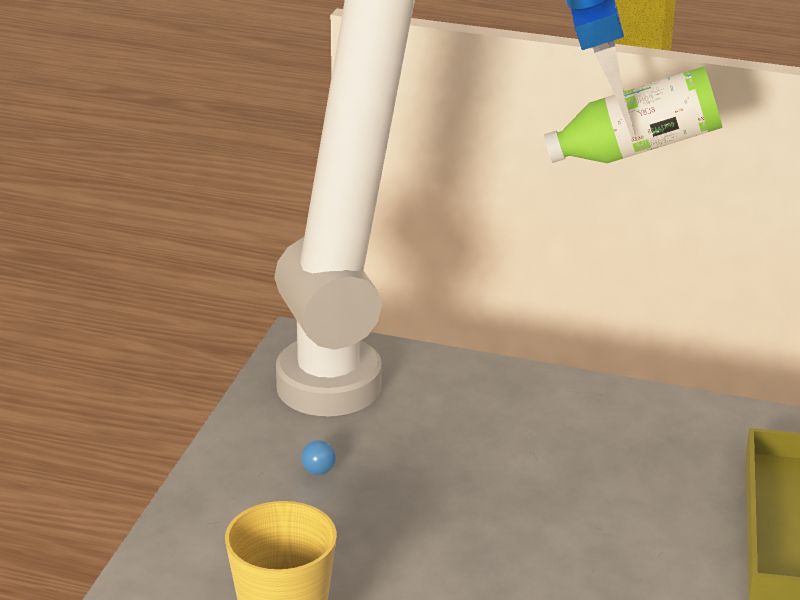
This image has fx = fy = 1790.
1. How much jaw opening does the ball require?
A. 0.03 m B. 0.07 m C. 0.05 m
A
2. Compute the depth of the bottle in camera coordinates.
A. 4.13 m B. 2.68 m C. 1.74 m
C
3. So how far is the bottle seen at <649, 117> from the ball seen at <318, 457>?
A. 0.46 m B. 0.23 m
A
